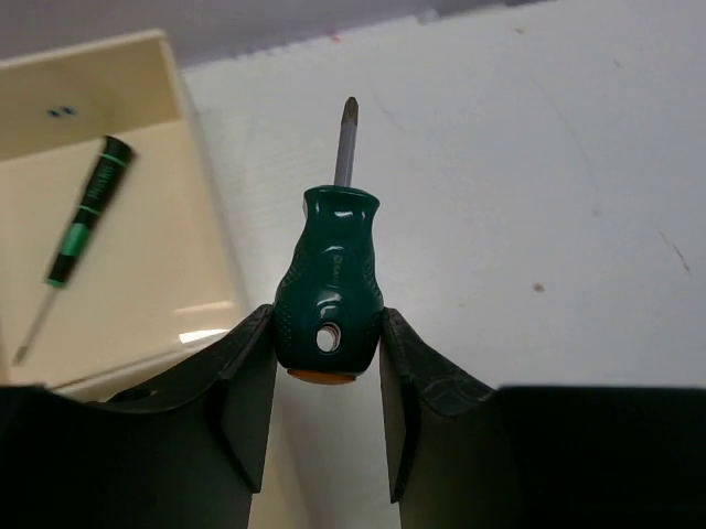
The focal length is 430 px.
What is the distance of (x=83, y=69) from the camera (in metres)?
0.23

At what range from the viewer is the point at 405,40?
326 mm

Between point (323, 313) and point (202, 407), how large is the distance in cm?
5.6

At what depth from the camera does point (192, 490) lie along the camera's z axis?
0.07 metres

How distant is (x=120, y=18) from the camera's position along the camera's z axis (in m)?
0.27

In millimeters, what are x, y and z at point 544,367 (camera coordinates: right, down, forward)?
(129, 64, 279)

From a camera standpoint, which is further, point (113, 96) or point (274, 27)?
point (274, 27)

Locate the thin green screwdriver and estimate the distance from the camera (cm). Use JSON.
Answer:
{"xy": [83, 226], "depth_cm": 26.3}

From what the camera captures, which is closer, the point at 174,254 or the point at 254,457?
the point at 254,457

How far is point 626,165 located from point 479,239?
0.430 feet

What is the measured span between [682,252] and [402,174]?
208 mm

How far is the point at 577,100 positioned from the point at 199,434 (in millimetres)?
362

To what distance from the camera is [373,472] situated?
257mm

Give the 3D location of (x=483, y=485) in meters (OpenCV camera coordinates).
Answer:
(0.014, 0.022, 0.044)

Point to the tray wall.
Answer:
(204, 198)

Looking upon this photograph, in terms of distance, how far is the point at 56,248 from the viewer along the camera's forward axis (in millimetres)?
268

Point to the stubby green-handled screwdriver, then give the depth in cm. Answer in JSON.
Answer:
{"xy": [329, 276], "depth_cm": 12.6}

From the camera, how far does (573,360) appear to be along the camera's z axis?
0.28 metres

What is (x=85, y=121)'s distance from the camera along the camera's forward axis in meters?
0.27

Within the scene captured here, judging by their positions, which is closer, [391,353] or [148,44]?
[391,353]
